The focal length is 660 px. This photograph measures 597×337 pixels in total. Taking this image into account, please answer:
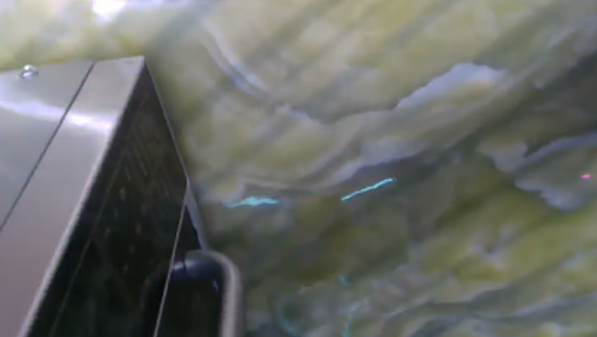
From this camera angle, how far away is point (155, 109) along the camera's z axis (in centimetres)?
33.2

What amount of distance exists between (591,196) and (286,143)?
0.629 ft

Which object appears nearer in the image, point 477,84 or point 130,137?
point 130,137

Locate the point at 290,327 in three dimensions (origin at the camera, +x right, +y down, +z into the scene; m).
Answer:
(-0.006, 0.115, 0.477)

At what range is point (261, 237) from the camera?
1.411 feet

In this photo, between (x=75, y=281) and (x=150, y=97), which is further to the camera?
(x=150, y=97)

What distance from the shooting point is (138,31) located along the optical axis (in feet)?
1.154

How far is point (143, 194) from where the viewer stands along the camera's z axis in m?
0.293

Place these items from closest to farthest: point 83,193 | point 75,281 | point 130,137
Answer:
point 75,281
point 83,193
point 130,137

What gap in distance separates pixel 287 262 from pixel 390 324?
0.310 feet

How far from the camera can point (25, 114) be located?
0.295 meters

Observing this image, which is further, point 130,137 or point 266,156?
point 266,156

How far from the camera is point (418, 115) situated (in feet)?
1.245

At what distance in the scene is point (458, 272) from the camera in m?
0.447

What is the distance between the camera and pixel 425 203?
0.415m

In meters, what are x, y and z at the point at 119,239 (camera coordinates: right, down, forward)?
(-0.069, 0.027, 0.258)

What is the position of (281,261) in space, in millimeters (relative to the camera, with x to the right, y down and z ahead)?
(-11, 62, 441)

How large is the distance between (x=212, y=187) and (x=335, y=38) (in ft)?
0.395

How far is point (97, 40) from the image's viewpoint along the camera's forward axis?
13.94 inches

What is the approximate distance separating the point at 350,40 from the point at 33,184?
18.1 cm

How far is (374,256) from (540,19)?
0.587 ft

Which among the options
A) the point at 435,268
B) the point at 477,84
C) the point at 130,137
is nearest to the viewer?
the point at 130,137

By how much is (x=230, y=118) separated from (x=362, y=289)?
0.158 metres
